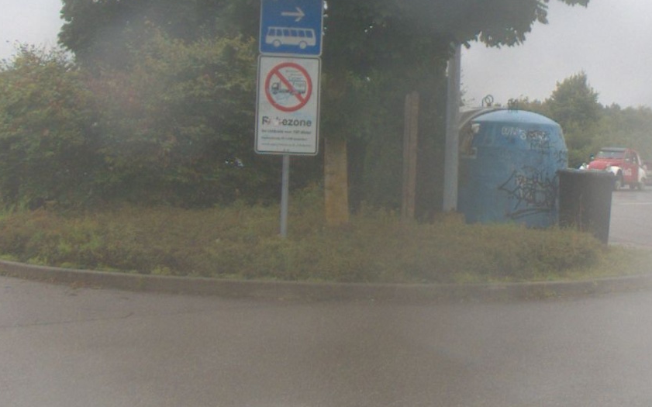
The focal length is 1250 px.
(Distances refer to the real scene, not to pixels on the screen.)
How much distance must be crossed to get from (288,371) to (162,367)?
783 millimetres

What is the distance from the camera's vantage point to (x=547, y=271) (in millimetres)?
12070

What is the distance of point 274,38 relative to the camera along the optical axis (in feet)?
39.2

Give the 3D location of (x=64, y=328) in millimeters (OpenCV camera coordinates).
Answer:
(-1884, 852, 9286)

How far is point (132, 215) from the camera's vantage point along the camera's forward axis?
14.8 metres

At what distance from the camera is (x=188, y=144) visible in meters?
16.4

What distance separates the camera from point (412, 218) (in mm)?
14138

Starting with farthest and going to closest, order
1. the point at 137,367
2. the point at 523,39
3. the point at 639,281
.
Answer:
the point at 523,39 → the point at 639,281 → the point at 137,367

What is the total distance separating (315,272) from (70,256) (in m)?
2.35

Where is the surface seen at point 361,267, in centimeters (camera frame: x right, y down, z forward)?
(32, 54, 1122)

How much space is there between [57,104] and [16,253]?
3226 millimetres

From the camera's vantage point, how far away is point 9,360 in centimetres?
804

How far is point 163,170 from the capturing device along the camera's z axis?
16.1m

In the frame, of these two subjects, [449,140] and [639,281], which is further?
[449,140]

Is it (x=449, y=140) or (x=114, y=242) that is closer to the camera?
(x=114, y=242)

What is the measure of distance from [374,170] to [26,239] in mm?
5649

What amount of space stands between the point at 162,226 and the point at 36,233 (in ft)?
4.11

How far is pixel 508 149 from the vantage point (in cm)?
1634

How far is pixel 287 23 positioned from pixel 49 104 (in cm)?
482

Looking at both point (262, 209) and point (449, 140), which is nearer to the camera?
point (262, 209)

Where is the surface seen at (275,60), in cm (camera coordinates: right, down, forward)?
(-48, -130, 1193)

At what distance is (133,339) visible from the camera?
28.7ft

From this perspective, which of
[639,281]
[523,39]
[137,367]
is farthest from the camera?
[523,39]
